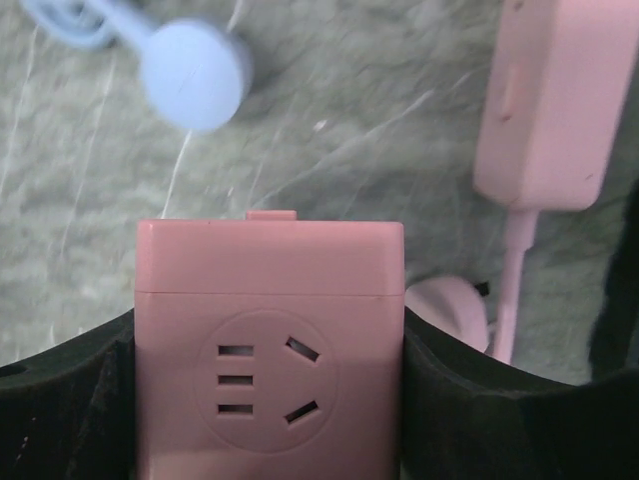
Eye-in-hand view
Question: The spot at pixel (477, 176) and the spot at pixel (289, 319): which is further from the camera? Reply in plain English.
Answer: The spot at pixel (477, 176) is the farther one.

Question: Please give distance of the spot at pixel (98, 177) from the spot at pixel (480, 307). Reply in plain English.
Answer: Somewhere around 17.3 cm.

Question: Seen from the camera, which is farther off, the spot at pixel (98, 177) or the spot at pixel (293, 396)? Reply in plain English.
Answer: Looks like the spot at pixel (98, 177).

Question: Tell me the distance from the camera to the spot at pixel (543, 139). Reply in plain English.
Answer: About 13.9 cm from the camera.

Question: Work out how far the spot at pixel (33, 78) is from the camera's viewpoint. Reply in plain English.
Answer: Somewhere near 17.7 cm.

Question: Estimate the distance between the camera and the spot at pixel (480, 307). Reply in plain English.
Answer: Somewhere near 17.6 cm.

